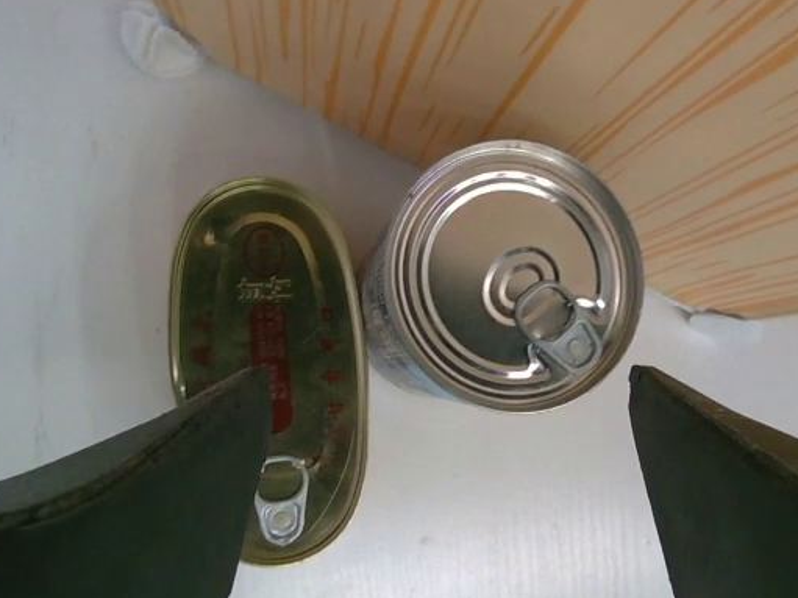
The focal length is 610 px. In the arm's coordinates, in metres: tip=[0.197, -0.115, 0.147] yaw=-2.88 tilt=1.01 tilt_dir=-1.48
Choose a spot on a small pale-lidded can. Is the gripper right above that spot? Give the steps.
Small pale-lidded can: pixel (503, 278)
Going straight down, the gripper lands at: (422, 382)
Error right in the image: about 0.025 m
Error up in the image: about 0.032 m
Image right, in the arm's axes = (cos(yaw), sin(yaw)) = (cos(-2.88), sin(-2.88)) = (-0.966, -0.259)
Image up, in the arm's axes = (-sin(yaw), cos(yaw)) = (0.259, -0.966)
Move = error right * image right + error up * image up = 0.025 * (-0.966, -0.259) + 0.032 * (0.259, -0.966) = (-0.016, -0.037) m
Target = tip + move = (0.197, -0.115) + (-0.016, -0.037) = (0.181, -0.152) m
Distance to move = sqrt((-0.016)^2 + (-0.037)^2) = 0.040 m
Lined up (within 0.02 m)? 0.040 >= 0.02, so no
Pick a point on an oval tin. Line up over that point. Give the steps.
Oval tin: pixel (263, 283)
Going straight down, the gripper lands at: (422, 382)
Error right in the image: about -0.050 m
Error up in the image: about 0.038 m
Image right, in the arm's axes = (cos(yaw), sin(yaw)) = (cos(-2.88), sin(-2.88)) = (-0.966, -0.259)
Image up, in the arm's axes = (-sin(yaw), cos(yaw)) = (0.259, -0.966)
Move = error right * image right + error up * image up = -0.050 * (-0.966, -0.259) + 0.038 * (0.259, -0.966) = (0.058, -0.024) m
Target = tip + move = (0.197, -0.115) + (0.058, -0.024) = (0.255, -0.139) m
Distance to move = sqrt(0.058^2 + (-0.024)^2) = 0.063 m
Lined up to begin with (within 0.02 m)? 0.063 >= 0.02, so no
